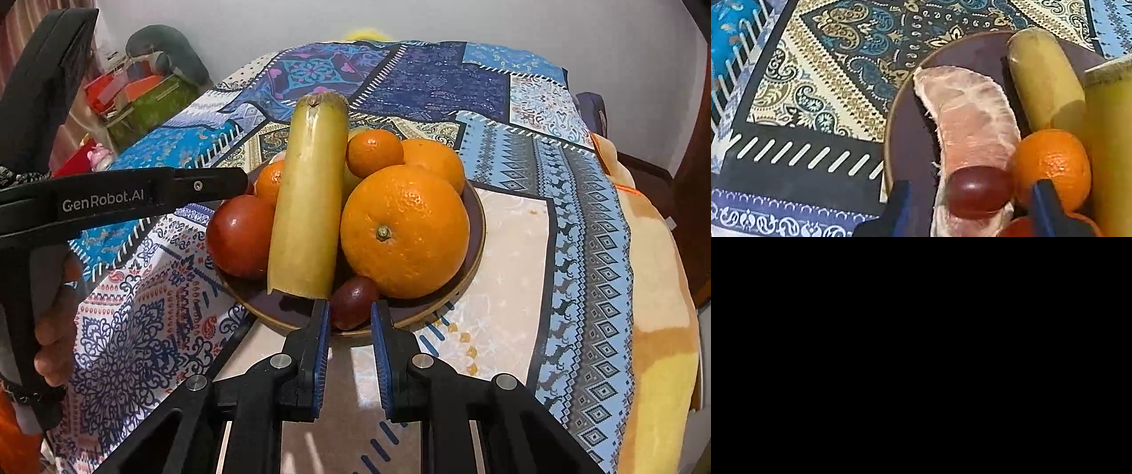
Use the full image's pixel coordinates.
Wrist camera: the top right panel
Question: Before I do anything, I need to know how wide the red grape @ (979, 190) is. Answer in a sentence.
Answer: To grasp the red grape @ (979, 190), the gripper must open about 27 mm.

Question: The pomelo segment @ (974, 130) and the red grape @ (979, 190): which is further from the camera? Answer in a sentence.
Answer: Comparing the red grape @ (979, 190) and the pomelo segment @ (974, 130), the more distant object is the pomelo segment.

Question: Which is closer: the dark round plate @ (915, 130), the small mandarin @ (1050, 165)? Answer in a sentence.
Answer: Of the dark round plate @ (915, 130) and the small mandarin @ (1050, 165), the lower depth value goes to the small mandarin.

